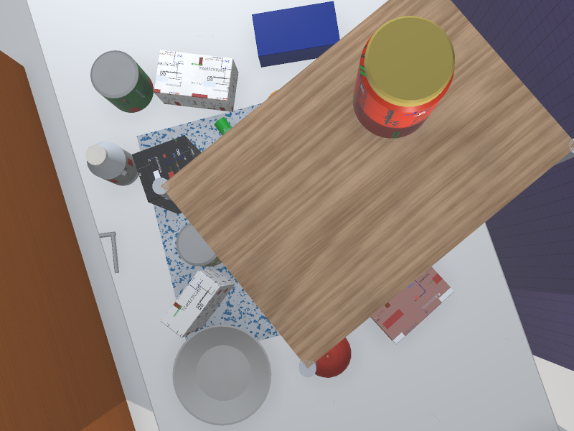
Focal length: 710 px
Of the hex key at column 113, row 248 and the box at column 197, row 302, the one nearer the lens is the box.
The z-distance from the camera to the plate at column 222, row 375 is 1.15 m.
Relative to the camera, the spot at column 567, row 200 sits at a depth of 1.23 m.
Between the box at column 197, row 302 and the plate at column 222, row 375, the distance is 0.22 m.
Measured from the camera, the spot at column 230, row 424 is 1.12 m away.
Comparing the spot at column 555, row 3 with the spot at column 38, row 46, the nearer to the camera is the spot at column 555, row 3.
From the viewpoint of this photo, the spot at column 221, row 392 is 1.14 m away.
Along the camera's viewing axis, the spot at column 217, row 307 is 1.16 m out.
